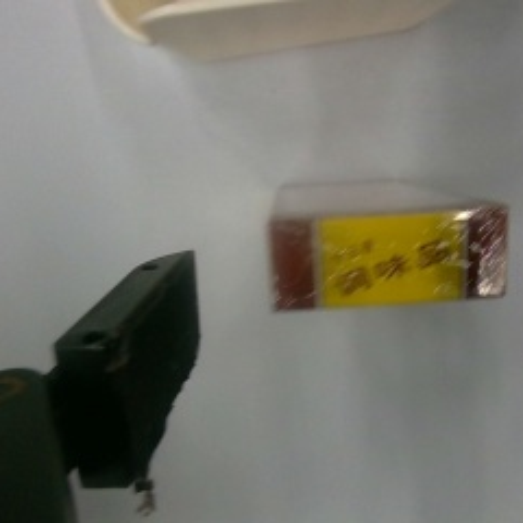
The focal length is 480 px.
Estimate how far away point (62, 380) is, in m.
0.066
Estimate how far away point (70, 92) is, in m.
0.217
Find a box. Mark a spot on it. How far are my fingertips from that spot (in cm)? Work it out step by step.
Where the fingertips would meet: at (357, 288), depth ≈ 11.2 cm
Box: at (386, 242), depth ≈ 11.4 cm
Ahead = object depth - fingertip depth = 11.4 - 11.2 = 0.2 cm
Right of the fingertips ≈ 0.7 cm
Down from the fingertips ≈ -1.1 cm
Straight-line distance = √(ahead² + right² + down²) = √(0.2² + 0.7² + (-1.1)²) = 1.3 cm
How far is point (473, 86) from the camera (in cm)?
22.9
